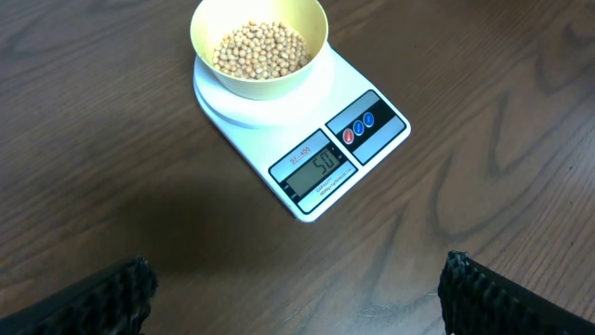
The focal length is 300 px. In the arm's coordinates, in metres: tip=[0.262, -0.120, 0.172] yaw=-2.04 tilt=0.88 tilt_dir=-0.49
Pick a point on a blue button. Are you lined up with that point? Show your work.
Blue button: pixel (368, 116)
Where the gripper would land if lowered vertically: (293, 293)
Error right in the picture ≈ 0.073 m
Error up in the picture ≈ 0.164 m
Picture right, in the arm's axes = (cos(yaw), sin(yaw)) = (cos(-2.04), sin(-2.04)) = (-0.452, -0.892)
Picture up, in the arm's axes = (-sin(yaw), cos(yaw)) = (0.892, -0.452)
Move = error right × picture right + error up × picture up = 0.073 × (-0.452, -0.892) + 0.164 × (0.892, -0.452) = (0.113, -0.139) m
Target = tip + move = (0.262, -0.120) + (0.113, -0.139) = (0.375, -0.259) m
Length of the move = √(0.113² + (-0.139)²) = 0.179 m
Lined up (within 0.02 m)? 0.179 ≥ 0.02, so no
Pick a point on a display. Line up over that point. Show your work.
Display: pixel (321, 166)
Where the gripper would land if lowered vertically: (293, 293)
Error right in the picture ≈ 0.024 m
Error up in the picture ≈ 0.110 m
Picture right, in the arm's axes = (cos(yaw), sin(yaw)) = (cos(-2.04), sin(-2.04)) = (-0.452, -0.892)
Picture up, in the arm's axes = (-sin(yaw), cos(yaw)) = (0.892, -0.452)
Move = error right × picture right + error up × picture up = 0.024 × (-0.452, -0.892) + 0.110 × (0.892, -0.452) = (0.087, -0.071) m
Target = tip + move = (0.262, -0.120) + (0.087, -0.071) = (0.349, -0.191) m
Length of the move = √(0.087² + (-0.071)²) = 0.112 m
Lined up before moving (within 0.02 m)? 0.112 ≥ 0.02, so no
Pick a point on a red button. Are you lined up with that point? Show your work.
Red button: pixel (348, 133)
Where the gripper would land if lowered vertically: (293, 293)
Error right in the picture ≈ 0.052 m
Error up in the picture ≈ 0.144 m
Picture right, in the arm's axes = (cos(yaw), sin(yaw)) = (cos(-2.04), sin(-2.04)) = (-0.452, -0.892)
Picture up, in the arm's axes = (-sin(yaw), cos(yaw)) = (0.892, -0.452)
Move = error right × picture right + error up × picture up = 0.052 × (-0.452, -0.892) + 0.144 × (0.892, -0.452) = (0.105, -0.111) m
Target = tip + move = (0.262, -0.120) + (0.105, -0.111) = (0.367, -0.231) m
Length of the move = √(0.105² + (-0.111)²) = 0.153 m
Lined up (within 0.02 m)? 0.153 ≥ 0.02, so no
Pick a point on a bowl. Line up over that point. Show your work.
Bowl: pixel (221, 15)
Where the gripper would land if lowered vertically: (293, 293)
Error right in the picture ≈ -0.072 m
Error up in the picture ≈ 0.238 m
Picture right, in the arm's axes = (cos(yaw), sin(yaw)) = (cos(-2.04), sin(-2.04)) = (-0.452, -0.892)
Picture up, in the arm's axes = (-sin(yaw), cos(yaw)) = (0.892, -0.452)
Move = error right × picture right + error up × picture up = -0.072 × (-0.452, -0.892) + 0.238 × (0.892, -0.452) = (0.245, -0.043) m
Target = tip + move = (0.262, -0.120) + (0.245, -0.043) = (0.507, -0.163) m
Length of the move = √(0.245² + (-0.043)²) = 0.249 m
Lined up before moving (within 0.02 m)? 0.249 ≥ 0.02, so no
